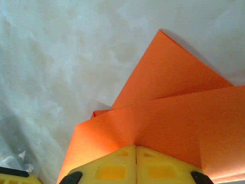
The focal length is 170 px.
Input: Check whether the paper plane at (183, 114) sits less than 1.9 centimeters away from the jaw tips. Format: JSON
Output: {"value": false}
